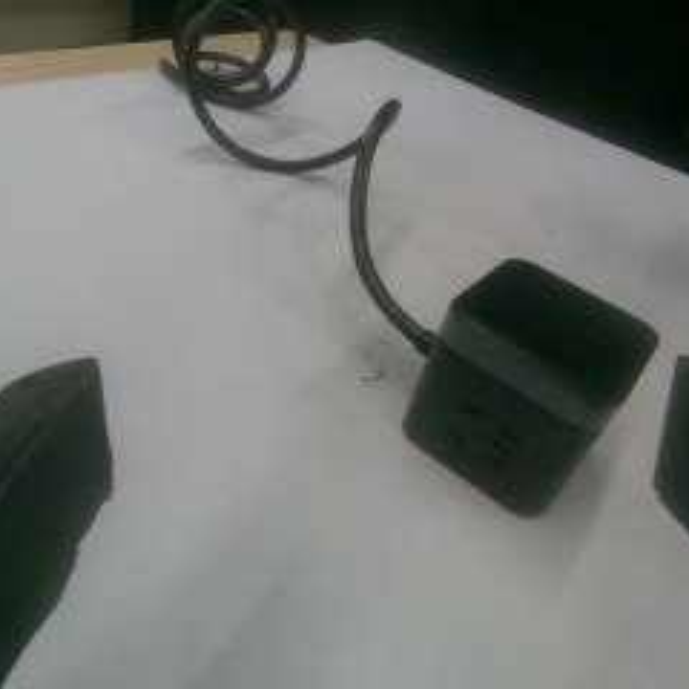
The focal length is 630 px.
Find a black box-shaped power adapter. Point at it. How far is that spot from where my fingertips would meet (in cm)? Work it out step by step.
Where the fingertips would meet: at (375, 386), depth: about 11.4 cm
Black box-shaped power adapter: at (538, 354), depth: about 18.6 cm
Ahead = object depth - fingertip depth = 18.6 - 11.4 = 7.2 cm
Right of the fingertips: about 5.5 cm
Down from the fingertips: about -0.5 cm
Straight-line distance = sqrt(ahead^2 + right^2 + down^2) = sqrt(7.2^2 + 5.5^2 + (-0.5)^2) = 9.1 cm
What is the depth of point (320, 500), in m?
0.20
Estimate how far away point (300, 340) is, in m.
0.26
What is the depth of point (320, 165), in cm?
36.8
